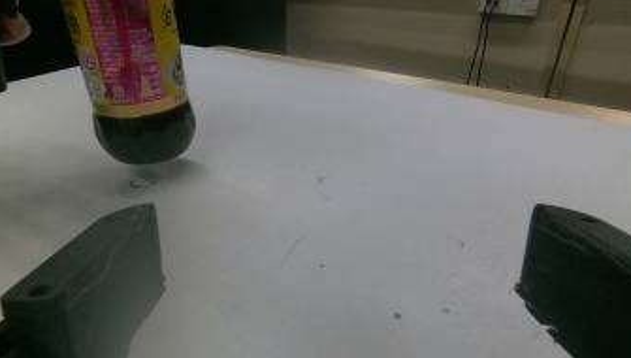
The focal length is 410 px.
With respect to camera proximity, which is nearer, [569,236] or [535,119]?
[569,236]

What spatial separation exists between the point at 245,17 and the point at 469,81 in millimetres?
815

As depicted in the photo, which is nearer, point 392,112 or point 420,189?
point 420,189

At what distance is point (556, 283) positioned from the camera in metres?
0.079

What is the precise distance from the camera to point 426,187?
0.899ft

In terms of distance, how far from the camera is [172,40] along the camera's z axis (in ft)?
0.820

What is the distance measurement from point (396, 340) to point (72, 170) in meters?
0.262

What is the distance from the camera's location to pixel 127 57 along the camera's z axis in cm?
23.5

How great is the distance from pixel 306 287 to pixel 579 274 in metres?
0.137

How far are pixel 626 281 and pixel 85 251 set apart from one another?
89 millimetres

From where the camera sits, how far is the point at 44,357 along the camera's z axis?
5.8cm

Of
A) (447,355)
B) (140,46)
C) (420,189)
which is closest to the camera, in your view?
(447,355)

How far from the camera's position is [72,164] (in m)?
0.308

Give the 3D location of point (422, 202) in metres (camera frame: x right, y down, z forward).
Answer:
(0.067, 0.015, 0.258)

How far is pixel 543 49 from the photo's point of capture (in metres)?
1.354

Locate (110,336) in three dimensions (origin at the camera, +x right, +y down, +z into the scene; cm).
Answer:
(-3.6, 2.8, 7.0)

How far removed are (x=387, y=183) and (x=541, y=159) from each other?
12.5 centimetres

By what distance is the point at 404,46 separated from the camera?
5.116 feet

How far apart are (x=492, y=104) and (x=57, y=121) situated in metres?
0.422

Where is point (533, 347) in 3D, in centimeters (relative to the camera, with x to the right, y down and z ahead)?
(8.9, 6.9, 16.6)

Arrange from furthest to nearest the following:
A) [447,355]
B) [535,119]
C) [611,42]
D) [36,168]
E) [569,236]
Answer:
1. [611,42]
2. [535,119]
3. [36,168]
4. [447,355]
5. [569,236]

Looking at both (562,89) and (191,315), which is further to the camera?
(562,89)

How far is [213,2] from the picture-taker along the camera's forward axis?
1.236m
